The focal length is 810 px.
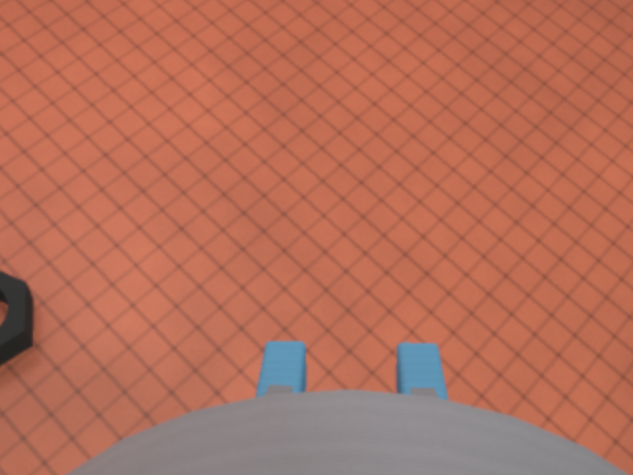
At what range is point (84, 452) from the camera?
28.6cm

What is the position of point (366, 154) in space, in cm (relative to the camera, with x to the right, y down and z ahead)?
(2.2, -3.7, 35.5)

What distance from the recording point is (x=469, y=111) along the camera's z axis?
372 millimetres

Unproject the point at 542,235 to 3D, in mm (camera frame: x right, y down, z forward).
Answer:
(97, -1, 348)

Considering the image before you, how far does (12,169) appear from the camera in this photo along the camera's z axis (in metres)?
0.330

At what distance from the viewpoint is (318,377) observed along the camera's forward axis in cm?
30.8

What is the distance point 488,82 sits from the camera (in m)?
0.381

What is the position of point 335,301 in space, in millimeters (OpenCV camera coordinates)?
(8, 25, 322)

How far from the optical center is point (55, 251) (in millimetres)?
317

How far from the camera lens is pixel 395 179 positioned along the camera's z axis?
1.151 ft

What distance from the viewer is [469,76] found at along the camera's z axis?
38.1 cm

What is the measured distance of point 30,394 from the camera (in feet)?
0.958
